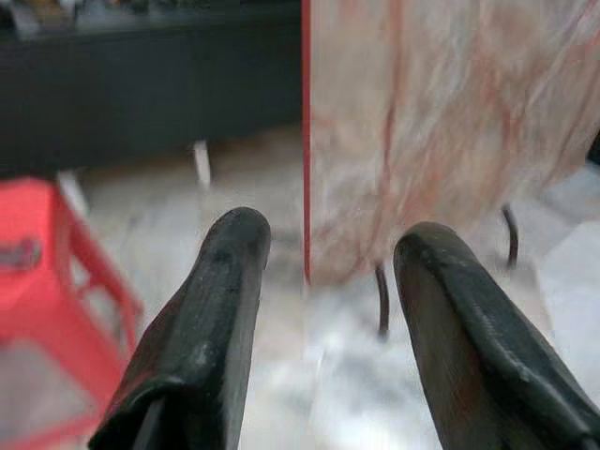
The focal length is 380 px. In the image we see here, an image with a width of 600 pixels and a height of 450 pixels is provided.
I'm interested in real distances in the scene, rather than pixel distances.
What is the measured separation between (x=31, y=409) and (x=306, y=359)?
58.1cm

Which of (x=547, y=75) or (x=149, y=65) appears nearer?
(x=547, y=75)

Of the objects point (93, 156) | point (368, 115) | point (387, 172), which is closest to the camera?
point (368, 115)

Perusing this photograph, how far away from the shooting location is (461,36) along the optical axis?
53.3 centimetres

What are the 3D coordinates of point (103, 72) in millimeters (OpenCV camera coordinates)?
(-454, -352, 870)

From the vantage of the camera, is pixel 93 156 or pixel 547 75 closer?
pixel 547 75

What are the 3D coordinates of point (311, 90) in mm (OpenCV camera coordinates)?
(13, -162, 456)

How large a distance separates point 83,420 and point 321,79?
68.6 centimetres

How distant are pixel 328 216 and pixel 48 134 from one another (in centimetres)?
73.7

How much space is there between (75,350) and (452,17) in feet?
2.256

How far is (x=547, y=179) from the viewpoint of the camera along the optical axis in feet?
3.106

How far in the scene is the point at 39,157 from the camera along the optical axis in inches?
36.27

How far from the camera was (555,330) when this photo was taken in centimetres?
91.4

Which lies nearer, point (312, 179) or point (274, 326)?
point (312, 179)

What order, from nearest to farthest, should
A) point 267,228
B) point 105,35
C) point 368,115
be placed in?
point 267,228, point 368,115, point 105,35

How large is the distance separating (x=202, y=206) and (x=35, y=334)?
0.750 m

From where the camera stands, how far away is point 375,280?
3.318 ft

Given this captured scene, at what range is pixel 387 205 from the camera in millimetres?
664

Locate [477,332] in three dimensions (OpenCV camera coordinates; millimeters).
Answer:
(29, 17, 61)

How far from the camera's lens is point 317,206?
22.59 inches

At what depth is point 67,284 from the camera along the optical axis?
0.518m

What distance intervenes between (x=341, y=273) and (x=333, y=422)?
1.019ft

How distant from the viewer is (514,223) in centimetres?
100.2
